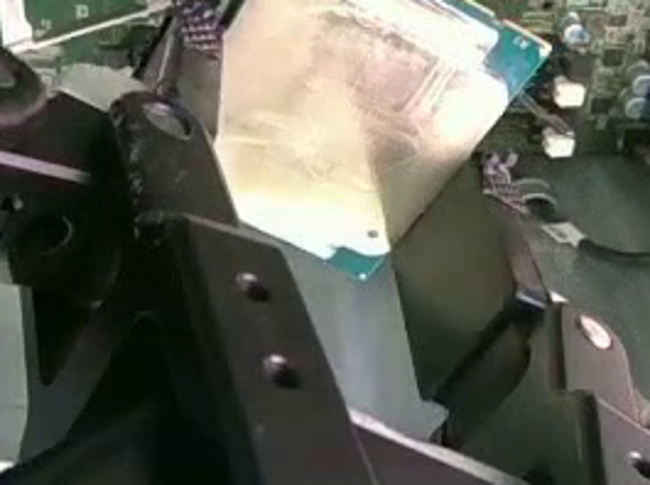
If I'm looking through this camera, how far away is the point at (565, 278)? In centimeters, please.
It's 30.9 cm away.
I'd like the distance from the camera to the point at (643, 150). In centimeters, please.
Somewhere near 34.7 cm.
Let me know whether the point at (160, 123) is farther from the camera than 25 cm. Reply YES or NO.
NO
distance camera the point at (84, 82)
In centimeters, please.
Around 12.0 cm.
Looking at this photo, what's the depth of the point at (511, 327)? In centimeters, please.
It's about 12.7 cm away.
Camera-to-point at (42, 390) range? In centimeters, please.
Roughly 10.2 cm.
